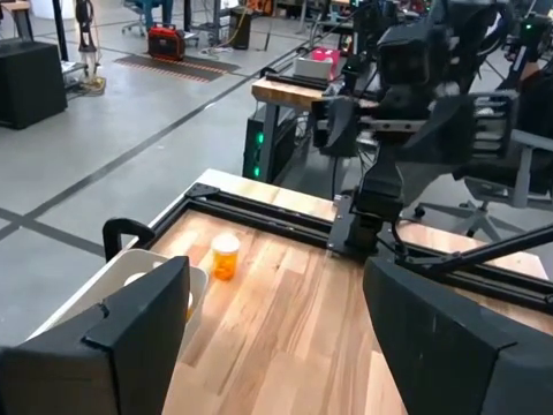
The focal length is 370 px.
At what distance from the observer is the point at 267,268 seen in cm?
67.2

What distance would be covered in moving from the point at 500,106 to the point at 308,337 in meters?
0.387

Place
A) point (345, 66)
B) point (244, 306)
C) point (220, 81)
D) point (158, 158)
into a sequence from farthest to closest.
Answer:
point (220, 81)
point (158, 158)
point (345, 66)
point (244, 306)

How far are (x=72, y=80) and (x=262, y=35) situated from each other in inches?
122.19

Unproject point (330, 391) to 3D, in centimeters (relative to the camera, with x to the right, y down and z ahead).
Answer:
(7.0, 24.2, 49.4)

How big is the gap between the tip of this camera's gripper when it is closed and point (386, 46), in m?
0.355

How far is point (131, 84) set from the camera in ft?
13.280

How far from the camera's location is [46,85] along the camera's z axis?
116.41 inches

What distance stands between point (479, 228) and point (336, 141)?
80.08 inches

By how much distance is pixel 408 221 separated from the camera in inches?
33.65

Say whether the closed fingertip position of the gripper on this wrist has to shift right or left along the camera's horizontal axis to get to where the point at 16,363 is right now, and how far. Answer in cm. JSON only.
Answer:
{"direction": "left", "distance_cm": 2.9}

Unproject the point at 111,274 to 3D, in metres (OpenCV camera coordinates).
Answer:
(-0.233, 0.095, 0.507)

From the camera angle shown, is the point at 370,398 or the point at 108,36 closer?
the point at 370,398

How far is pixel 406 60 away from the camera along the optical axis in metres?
0.389

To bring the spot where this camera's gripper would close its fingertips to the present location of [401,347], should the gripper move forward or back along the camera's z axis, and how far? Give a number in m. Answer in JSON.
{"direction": "back", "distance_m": 0.023}

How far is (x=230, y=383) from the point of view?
481mm

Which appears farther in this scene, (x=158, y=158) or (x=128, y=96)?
(x=128, y=96)

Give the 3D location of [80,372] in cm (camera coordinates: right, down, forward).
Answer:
(-2.6, 2.2, 4.8)

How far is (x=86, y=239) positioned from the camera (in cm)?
189.2

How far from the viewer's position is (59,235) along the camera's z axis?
1.879m

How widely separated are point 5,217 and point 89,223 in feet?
1.505

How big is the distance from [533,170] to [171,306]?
79.39 inches

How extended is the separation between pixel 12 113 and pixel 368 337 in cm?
322.1

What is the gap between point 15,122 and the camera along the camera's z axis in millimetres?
2777

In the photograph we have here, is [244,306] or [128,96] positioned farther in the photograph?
[128,96]

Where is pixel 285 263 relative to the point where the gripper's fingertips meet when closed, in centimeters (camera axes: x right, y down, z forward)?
(1.2, 8.3, 58.1)

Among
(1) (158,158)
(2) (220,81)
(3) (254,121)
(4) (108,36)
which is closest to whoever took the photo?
(3) (254,121)
